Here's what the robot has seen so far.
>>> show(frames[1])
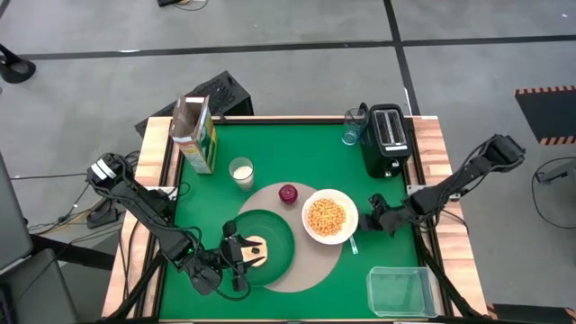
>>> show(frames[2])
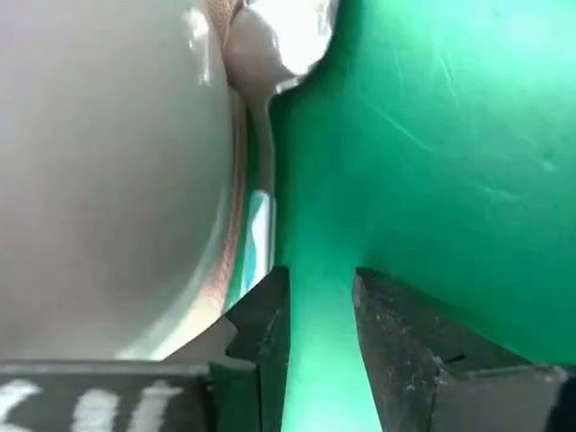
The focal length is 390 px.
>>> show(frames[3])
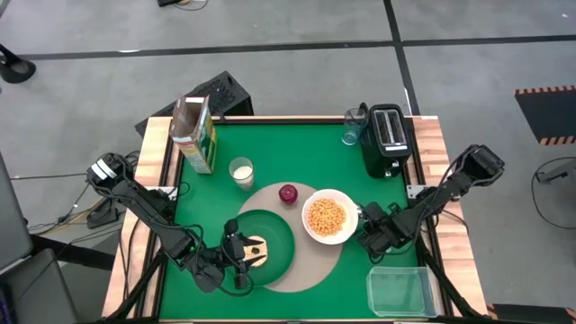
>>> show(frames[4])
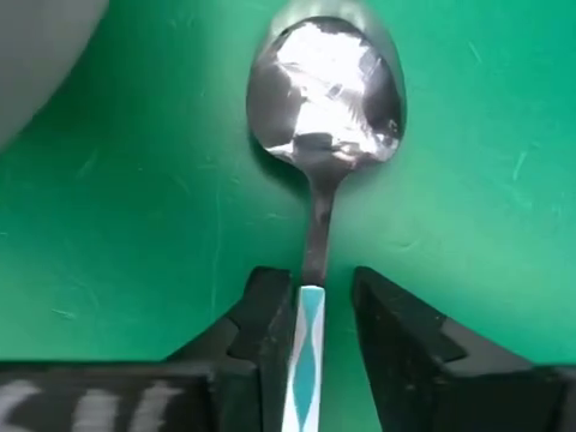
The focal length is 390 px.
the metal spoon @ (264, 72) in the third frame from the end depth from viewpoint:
0.106 meters.
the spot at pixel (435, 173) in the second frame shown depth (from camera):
0.094 meters.
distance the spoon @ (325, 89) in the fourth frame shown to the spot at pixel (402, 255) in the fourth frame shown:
0.051 meters.
